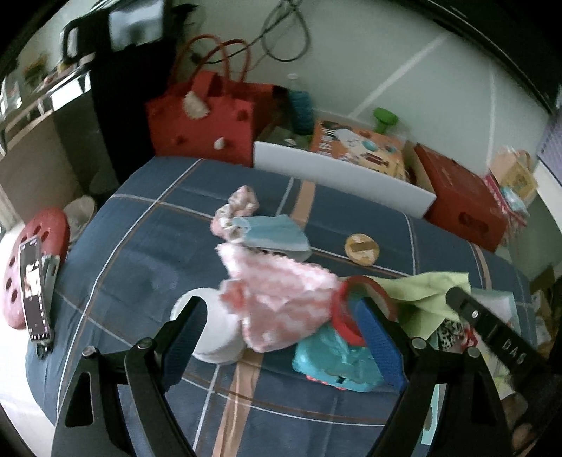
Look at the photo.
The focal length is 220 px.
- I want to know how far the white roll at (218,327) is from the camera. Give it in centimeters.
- 13.4 cm.
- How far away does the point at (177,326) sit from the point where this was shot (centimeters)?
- 8.0 cm.
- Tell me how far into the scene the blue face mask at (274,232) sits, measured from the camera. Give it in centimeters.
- 26.8 cm.
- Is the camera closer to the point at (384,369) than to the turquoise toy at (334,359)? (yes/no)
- Yes.
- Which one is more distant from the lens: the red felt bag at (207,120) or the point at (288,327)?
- The red felt bag at (207,120).
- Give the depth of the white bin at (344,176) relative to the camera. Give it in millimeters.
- 398 mm.
